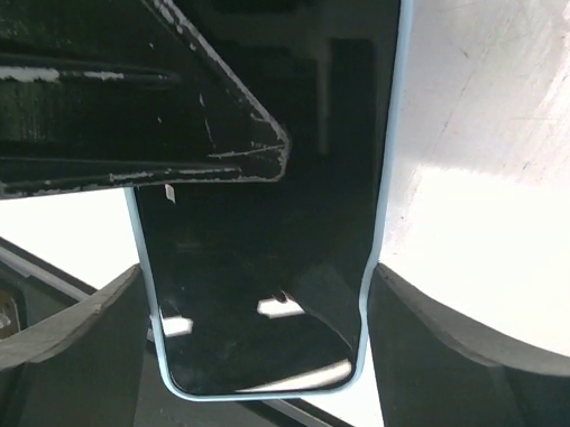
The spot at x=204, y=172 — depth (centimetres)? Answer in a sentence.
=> Along the camera's viewing axis, the spot at x=204, y=172 is 10.6 centimetres out.
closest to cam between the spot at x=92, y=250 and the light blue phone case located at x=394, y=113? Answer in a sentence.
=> Between the spot at x=92, y=250 and the light blue phone case located at x=394, y=113, the lens is nearest to the light blue phone case located at x=394, y=113.
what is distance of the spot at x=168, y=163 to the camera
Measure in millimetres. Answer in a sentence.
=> The camera is separated from the spot at x=168, y=163 by 101 millimetres.
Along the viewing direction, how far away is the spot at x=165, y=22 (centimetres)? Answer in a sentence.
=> From where the picture was taken, the spot at x=165, y=22 is about 9.3 centimetres away.
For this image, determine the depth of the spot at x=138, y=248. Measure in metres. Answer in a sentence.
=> The spot at x=138, y=248 has a depth from the camera of 0.131 metres.
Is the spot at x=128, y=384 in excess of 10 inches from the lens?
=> No
